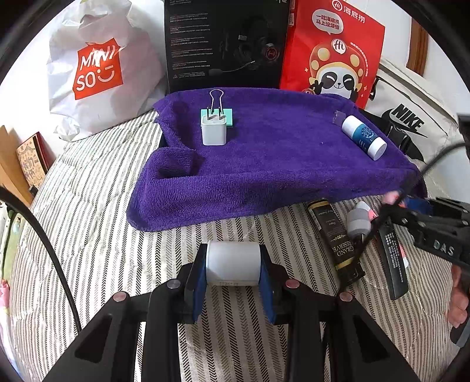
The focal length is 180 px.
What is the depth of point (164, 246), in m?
0.13
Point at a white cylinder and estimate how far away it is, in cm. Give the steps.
Pixel: (232, 263)
Endpoints: (205, 262), (260, 264)
Size in the image = sqrt((260 - 205)^2 + (264 - 262)^2) = 55 px
Real size: about 3.0 cm
Depth = focal length * real size / size in the image = 180 * 3.0 / 55 = 9.8 cm
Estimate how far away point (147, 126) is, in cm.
23.8
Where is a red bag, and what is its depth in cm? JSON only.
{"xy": [312, 66], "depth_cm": 23.4}
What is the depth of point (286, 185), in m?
0.13
